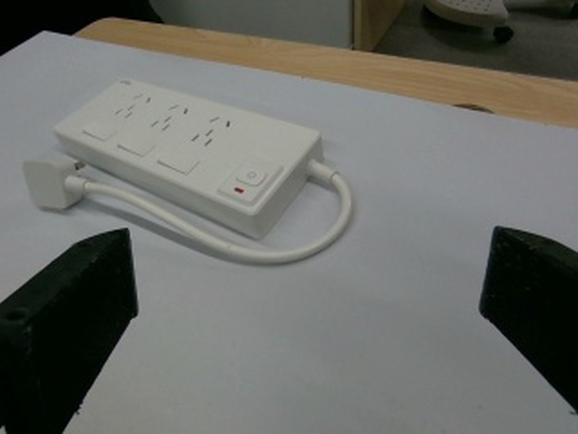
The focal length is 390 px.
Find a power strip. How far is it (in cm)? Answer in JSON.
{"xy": [214, 156], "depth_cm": 27.2}
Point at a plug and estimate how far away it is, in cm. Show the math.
Position in the image: (49, 169)
Edges: (54, 154), (54, 208)
Apparent span = 208 − 154 = 54 px
Actual span ≈ 4.0 cm
Depth = focal length × actual span / apparent span = 390 × 4.0 / 54 = 28.9 cm
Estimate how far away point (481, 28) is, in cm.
160.1
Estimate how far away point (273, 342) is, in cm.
20.7
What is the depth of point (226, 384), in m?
0.196
